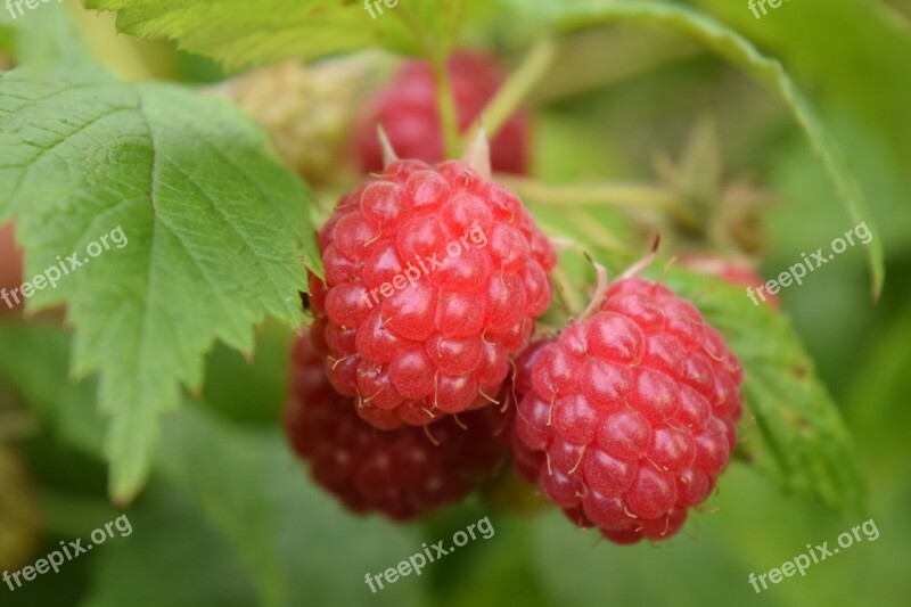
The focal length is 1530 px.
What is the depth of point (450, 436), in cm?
13.5
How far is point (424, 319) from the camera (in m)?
0.119
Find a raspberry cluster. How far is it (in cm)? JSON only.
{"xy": [473, 347], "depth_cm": 11.9}
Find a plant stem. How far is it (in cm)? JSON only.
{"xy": [599, 195], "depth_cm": 16.5}
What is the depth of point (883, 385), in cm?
21.1
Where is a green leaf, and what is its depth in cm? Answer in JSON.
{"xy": [780, 396], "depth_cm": 14.6}
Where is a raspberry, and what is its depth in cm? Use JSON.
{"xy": [427, 290], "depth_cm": 11.9}
